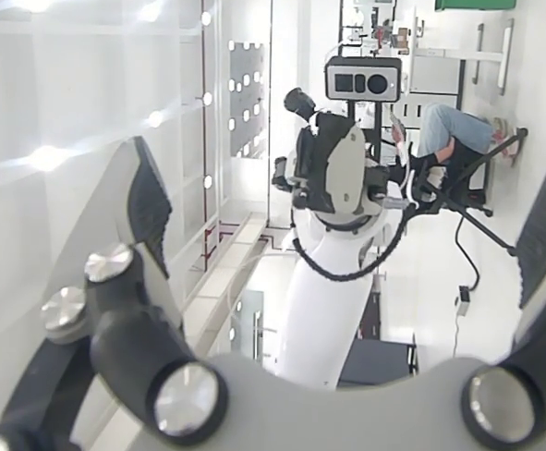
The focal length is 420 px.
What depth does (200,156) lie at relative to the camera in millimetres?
7478

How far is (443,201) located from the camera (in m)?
2.38

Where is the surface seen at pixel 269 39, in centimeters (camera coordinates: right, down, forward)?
(-9.3, -329.0, 687.3)

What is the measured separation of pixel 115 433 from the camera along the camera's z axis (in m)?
5.98

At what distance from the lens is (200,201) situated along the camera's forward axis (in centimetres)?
761.3

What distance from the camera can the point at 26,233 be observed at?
4.97 meters

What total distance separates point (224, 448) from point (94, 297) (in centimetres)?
3.7

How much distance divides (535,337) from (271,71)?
753.6cm

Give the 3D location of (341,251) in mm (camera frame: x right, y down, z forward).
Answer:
(62, 20, 375)

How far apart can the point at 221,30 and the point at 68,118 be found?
321.8 cm

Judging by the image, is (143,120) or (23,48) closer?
(23,48)

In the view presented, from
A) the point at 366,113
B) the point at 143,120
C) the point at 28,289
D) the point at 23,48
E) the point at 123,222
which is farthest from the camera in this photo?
the point at 143,120

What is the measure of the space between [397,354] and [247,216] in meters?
3.69

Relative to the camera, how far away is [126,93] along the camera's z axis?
224.17 inches

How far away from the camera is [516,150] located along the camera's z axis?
2.15m

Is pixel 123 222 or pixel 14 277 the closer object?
pixel 123 222

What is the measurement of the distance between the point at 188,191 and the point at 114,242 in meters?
7.40

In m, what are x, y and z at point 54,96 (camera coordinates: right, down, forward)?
(-2.405, -1.495, 4.875)

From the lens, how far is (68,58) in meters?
4.91

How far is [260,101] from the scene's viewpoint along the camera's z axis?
7.24m

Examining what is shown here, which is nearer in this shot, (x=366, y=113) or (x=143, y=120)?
(x=366, y=113)

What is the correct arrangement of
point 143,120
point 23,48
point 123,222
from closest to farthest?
point 123,222 → point 23,48 → point 143,120

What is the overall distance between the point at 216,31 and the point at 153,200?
25.418ft
